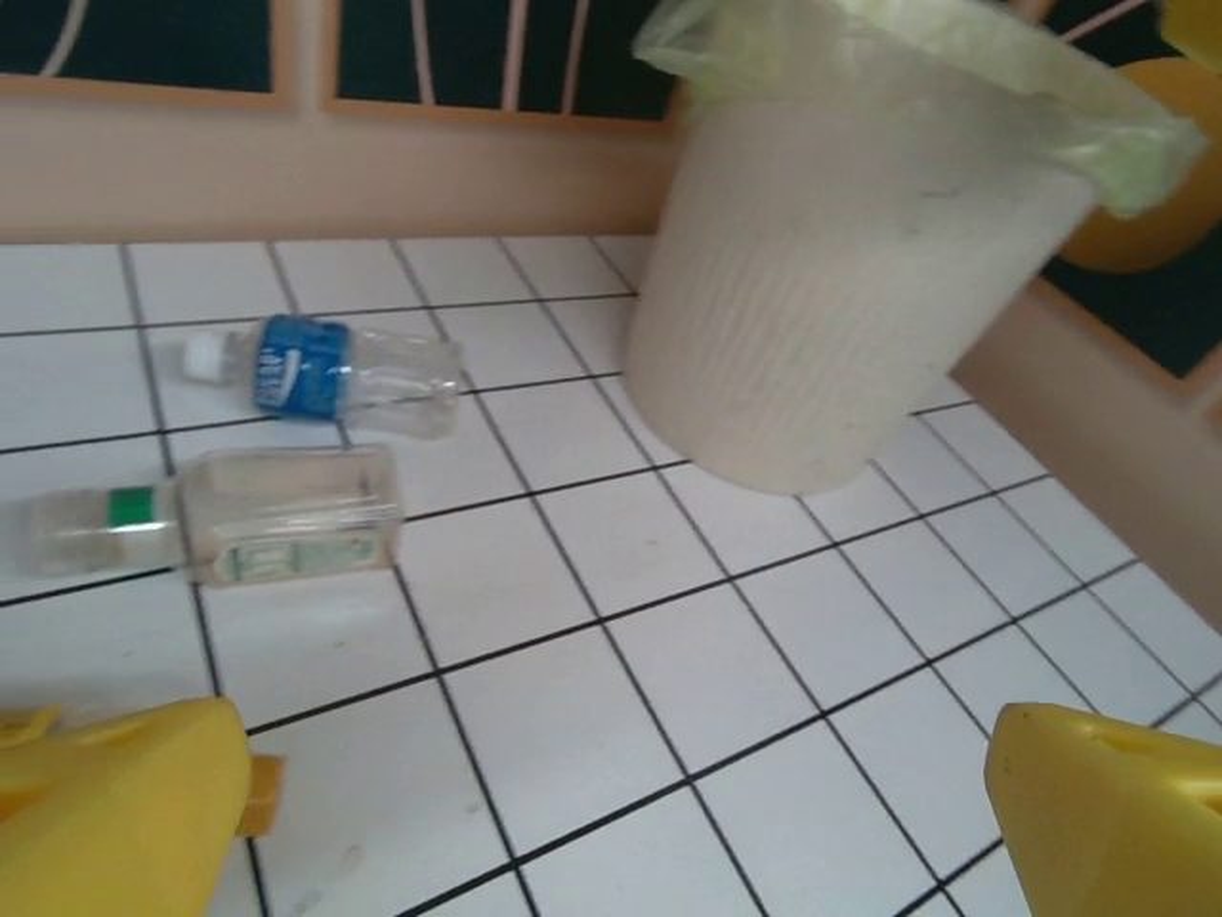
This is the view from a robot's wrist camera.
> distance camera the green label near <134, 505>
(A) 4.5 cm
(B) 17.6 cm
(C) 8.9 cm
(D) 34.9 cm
(D) 34.9 cm
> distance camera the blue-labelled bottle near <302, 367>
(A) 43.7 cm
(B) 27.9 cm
(A) 43.7 cm
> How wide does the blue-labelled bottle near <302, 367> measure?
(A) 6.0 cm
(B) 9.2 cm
(A) 6.0 cm
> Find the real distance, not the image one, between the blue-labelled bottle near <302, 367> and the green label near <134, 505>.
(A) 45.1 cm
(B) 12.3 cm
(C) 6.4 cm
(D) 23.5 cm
(B) 12.3 cm
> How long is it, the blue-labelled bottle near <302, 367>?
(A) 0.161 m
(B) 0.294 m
(A) 0.161 m
